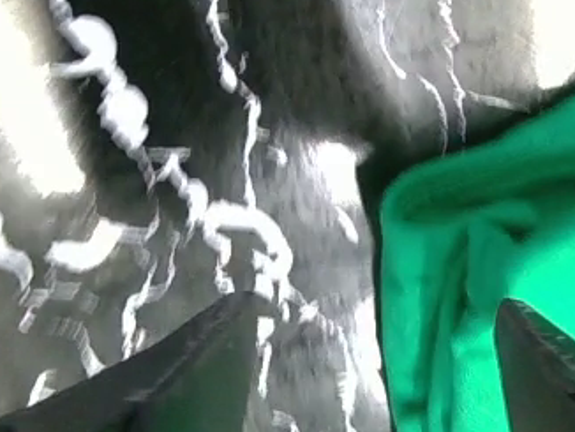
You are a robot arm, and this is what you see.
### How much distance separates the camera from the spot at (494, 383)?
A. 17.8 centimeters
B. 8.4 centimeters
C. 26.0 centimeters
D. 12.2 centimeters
A.

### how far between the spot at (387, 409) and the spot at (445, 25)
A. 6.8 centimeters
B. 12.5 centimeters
B.

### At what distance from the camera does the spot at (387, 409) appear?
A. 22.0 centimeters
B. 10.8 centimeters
A.

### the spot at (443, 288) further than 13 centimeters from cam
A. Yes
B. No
A.

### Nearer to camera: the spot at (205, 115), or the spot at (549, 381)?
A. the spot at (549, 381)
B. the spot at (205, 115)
A.

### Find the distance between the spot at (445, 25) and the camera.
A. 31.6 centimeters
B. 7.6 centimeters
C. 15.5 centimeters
C.

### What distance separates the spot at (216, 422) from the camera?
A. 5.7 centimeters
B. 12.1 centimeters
B.

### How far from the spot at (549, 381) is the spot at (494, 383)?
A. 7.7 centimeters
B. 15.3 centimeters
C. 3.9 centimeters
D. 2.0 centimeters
A.

